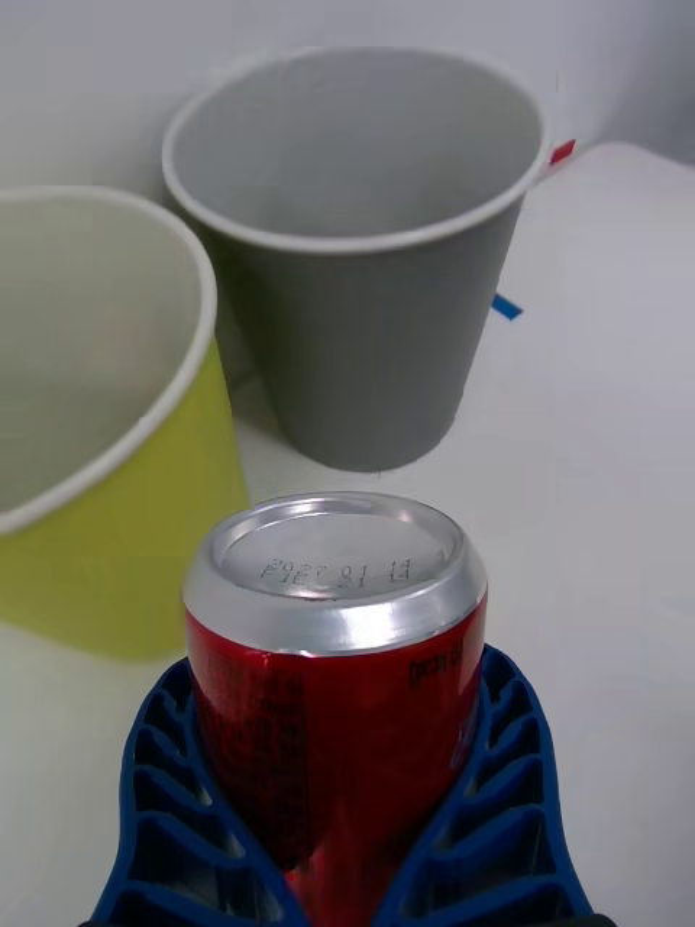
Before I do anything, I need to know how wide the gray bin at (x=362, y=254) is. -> Roughly 18.5 cm
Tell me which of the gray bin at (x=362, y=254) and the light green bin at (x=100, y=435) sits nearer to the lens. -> The gray bin
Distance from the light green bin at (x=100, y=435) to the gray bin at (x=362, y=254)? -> Roughly 24.1 cm
